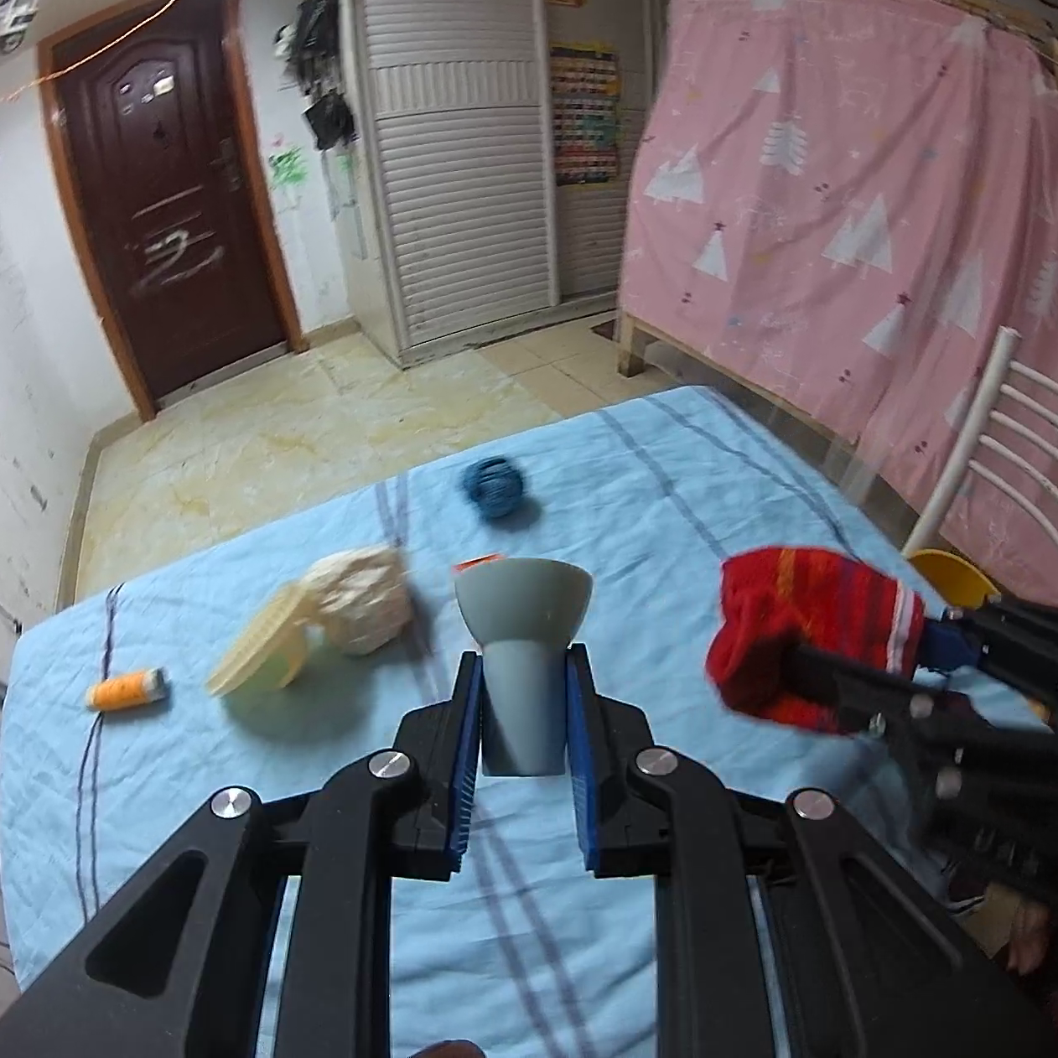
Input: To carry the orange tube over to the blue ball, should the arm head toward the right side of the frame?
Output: yes
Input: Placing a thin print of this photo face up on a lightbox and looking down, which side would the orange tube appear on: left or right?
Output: left
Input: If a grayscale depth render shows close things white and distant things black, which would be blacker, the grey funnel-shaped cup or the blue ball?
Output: the blue ball
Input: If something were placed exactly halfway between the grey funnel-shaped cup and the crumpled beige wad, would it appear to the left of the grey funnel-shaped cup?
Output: yes
